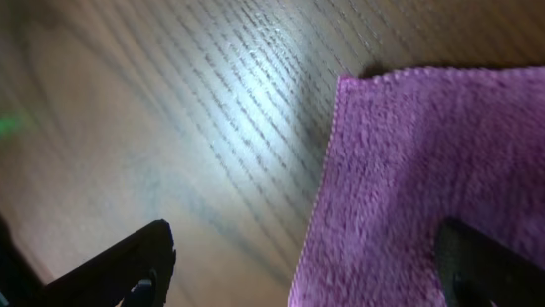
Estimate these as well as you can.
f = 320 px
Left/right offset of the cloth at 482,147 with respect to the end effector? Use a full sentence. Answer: Taken left-right from the claw, the cloth at 482,147 is located 5.4 centimeters to the right.
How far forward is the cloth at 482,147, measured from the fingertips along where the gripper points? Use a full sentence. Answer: The fingertips would draw even with the cloth at 482,147 after a forward move of 1.1 centimeters.
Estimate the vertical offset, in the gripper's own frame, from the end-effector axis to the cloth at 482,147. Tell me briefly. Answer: Move the gripper 2.7 centimeters up.
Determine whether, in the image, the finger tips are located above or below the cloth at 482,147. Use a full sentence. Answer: In the image, the finger tips are below the cloth at 482,147.
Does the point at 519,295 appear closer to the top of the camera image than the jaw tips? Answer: No.
